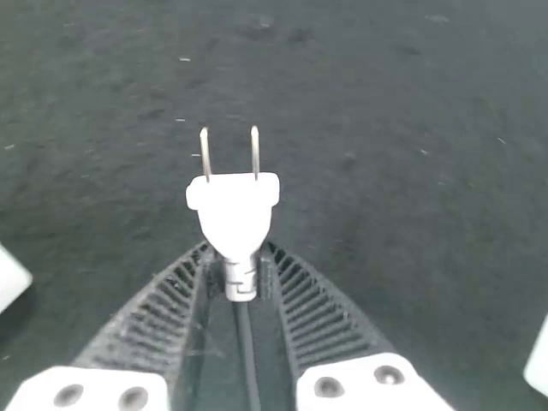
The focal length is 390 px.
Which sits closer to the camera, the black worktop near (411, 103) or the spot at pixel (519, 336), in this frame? the spot at pixel (519, 336)
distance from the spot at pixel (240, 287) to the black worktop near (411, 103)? 15.8 cm
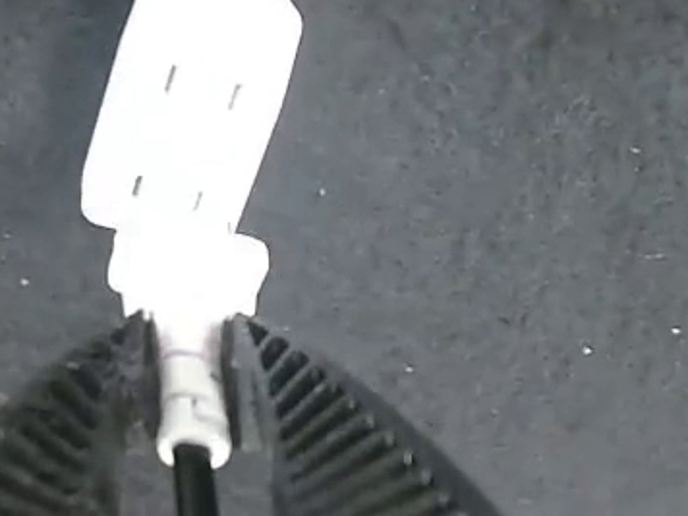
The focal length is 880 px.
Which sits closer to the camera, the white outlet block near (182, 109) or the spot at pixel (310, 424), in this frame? the spot at pixel (310, 424)
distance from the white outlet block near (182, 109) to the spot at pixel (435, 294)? 8.6 cm
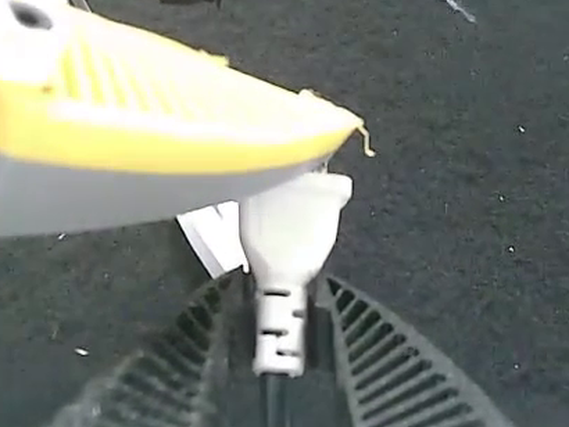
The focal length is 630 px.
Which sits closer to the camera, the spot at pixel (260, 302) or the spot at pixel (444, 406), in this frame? the spot at pixel (444, 406)
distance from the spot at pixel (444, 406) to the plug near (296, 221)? 4.4 cm
